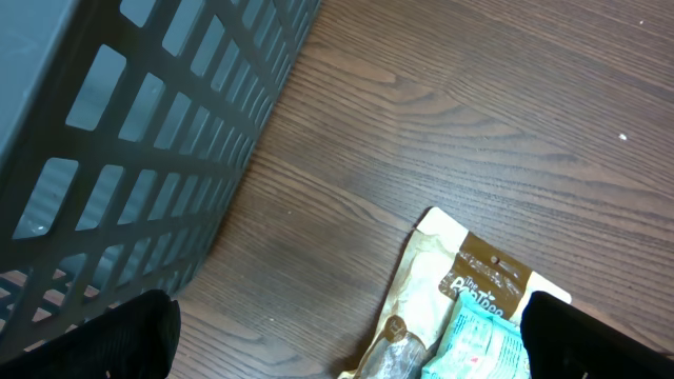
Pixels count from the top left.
which direction should the gripper slide sideways so it gets closer to the grey slatted basket located at (195, 96)?
Answer: Left.
Which direction, right or left, would a robot push the grey slatted basket located at (195, 96) to get it to the brown-and-cream snack bag located at (453, 263)?
Answer: Right.
Considering only down and up in the image, which one brings the gripper closer to the grey slatted basket located at (195, 96)?
Answer: Up.
